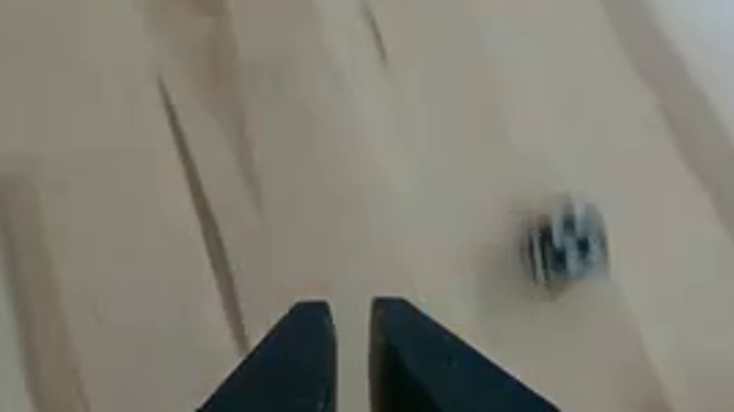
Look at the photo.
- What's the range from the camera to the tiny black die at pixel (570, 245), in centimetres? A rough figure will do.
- around 21 cm
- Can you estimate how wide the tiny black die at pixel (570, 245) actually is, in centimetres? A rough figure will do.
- around 2 cm
